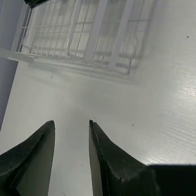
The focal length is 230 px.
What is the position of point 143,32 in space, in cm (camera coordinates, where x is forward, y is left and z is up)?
(39.4, -7.8, 11.2)

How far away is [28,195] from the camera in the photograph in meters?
0.07

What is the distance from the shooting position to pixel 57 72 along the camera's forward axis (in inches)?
21.94

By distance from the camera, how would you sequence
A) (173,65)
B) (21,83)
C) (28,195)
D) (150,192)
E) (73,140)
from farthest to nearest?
(21,83) > (73,140) > (173,65) > (28,195) > (150,192)

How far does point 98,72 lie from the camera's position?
1.493 feet

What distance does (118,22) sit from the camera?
1.435 ft

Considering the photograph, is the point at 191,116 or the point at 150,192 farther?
the point at 191,116

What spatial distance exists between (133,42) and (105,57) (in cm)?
6.8

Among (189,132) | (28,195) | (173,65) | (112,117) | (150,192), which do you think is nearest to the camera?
(150,192)

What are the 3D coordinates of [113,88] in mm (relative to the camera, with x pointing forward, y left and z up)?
(421, -28, 17)

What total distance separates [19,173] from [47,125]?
0.06m

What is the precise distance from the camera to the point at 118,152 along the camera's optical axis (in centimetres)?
9.4

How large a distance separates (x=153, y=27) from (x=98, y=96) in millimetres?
160

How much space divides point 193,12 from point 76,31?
0.27m

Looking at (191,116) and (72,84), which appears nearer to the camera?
(191,116)

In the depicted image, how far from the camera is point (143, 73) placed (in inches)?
14.98

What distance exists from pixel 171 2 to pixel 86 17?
206 millimetres

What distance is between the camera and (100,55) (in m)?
0.46

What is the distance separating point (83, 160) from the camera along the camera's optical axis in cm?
44.6

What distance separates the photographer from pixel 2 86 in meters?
0.74

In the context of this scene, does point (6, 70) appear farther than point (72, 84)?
Yes

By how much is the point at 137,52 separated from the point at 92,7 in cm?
18.1

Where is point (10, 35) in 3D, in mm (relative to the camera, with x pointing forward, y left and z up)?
(653, 263, 189)
